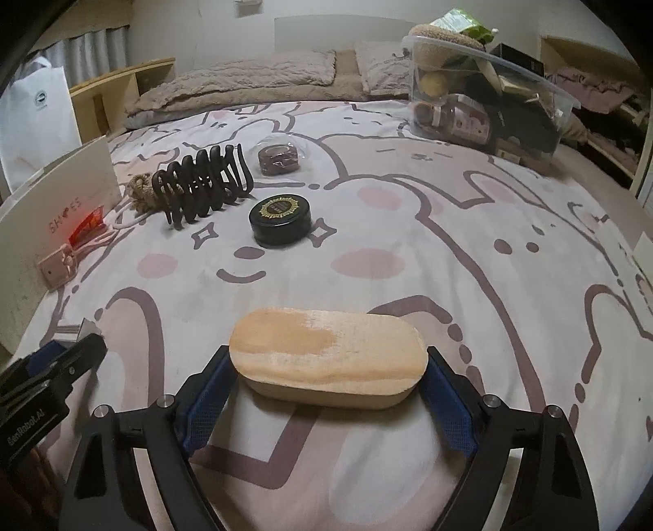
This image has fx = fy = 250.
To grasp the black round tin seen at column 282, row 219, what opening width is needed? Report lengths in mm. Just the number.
46
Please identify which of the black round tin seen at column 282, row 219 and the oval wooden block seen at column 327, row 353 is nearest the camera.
oval wooden block
